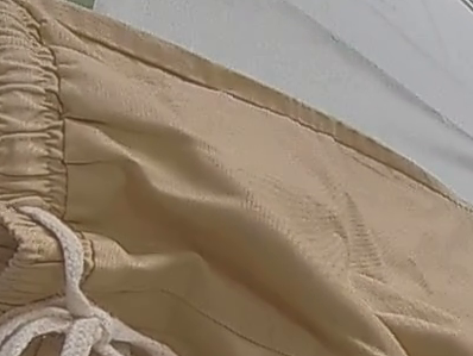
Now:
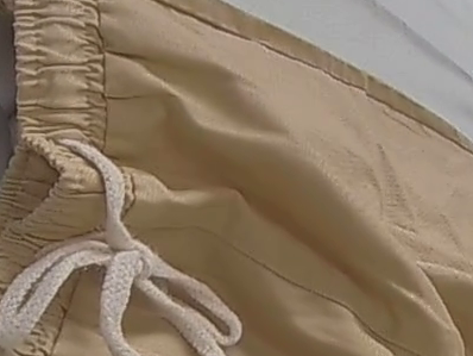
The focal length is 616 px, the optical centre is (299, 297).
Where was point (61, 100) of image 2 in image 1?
[21, 167]
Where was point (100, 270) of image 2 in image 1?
[59, 338]
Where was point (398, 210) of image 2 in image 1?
[365, 258]
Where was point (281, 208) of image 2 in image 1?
[240, 270]
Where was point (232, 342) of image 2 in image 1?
out of view
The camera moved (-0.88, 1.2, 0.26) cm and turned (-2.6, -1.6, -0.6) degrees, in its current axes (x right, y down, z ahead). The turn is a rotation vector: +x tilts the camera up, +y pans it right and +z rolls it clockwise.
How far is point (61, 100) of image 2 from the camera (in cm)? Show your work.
Same point in image 1: (21, 167)
Lens distortion: too large to triangulate
Estimated depth ≈ 18.9 cm
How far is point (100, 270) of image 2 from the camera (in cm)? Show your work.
Same point in image 1: (59, 338)
Lens distortion: too large to triangulate
Estimated depth ≈ 19.2 cm
